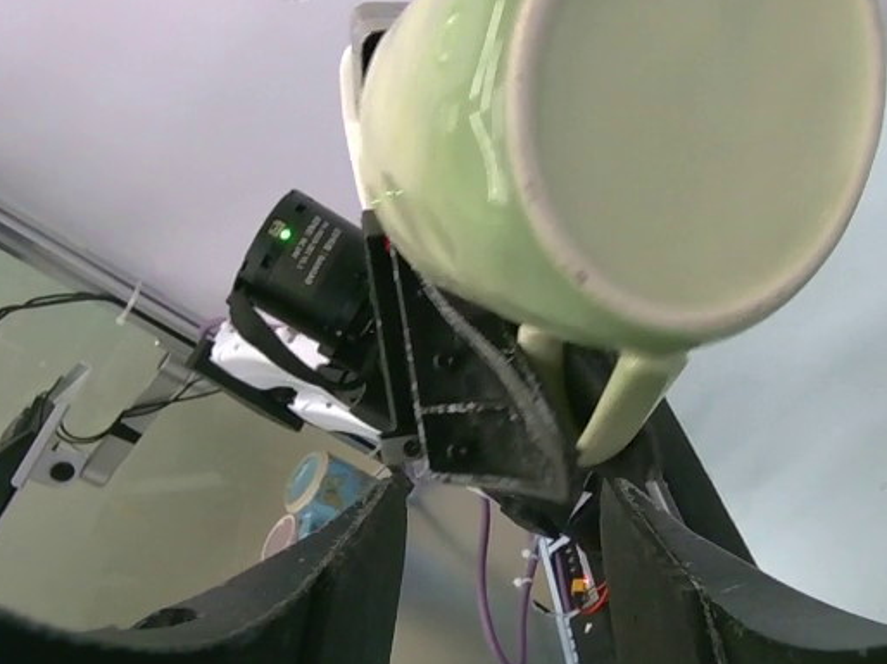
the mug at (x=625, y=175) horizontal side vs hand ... right
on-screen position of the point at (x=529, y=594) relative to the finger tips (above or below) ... below
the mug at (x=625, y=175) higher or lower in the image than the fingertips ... higher
